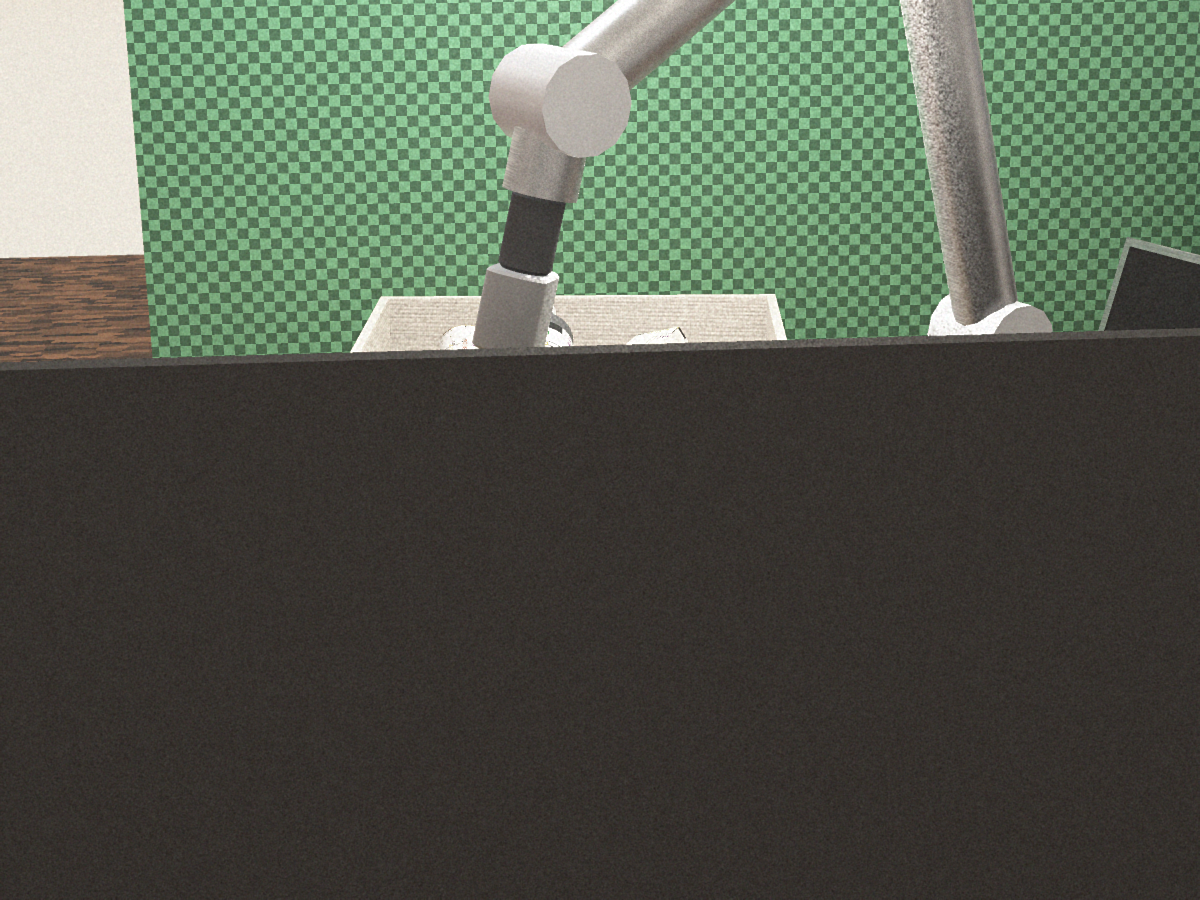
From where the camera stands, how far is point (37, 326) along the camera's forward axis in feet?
17.815

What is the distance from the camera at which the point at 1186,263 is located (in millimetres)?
2037

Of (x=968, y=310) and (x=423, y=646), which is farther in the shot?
(x=968, y=310)

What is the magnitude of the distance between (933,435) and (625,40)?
1.228ft

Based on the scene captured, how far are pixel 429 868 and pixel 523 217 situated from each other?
47.0 centimetres

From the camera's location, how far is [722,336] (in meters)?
2.038

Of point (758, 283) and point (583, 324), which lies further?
point (758, 283)

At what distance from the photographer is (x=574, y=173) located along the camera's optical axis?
57.42 inches

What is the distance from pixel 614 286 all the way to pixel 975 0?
0.522 meters

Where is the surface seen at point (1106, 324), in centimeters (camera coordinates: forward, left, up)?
(212.2, -53.5, 13.3)

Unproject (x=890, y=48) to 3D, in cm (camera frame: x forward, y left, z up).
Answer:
(228.2, -33.0, 45.6)

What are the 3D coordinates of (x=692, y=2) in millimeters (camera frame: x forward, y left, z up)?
(1474, -68, 328)

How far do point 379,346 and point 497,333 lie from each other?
1.676 feet

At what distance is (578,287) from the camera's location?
234.2 cm

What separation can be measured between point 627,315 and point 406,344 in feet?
0.746

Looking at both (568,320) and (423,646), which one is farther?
(568,320)

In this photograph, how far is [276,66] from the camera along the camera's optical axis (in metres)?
2.242

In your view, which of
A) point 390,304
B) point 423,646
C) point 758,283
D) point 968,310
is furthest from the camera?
point 758,283

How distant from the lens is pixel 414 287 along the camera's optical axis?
232.8 cm

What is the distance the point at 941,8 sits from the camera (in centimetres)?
161.1

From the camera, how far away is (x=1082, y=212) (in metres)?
2.355

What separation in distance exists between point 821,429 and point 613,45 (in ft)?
1.110

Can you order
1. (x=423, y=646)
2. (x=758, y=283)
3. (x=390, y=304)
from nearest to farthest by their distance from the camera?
(x=423, y=646) < (x=390, y=304) < (x=758, y=283)
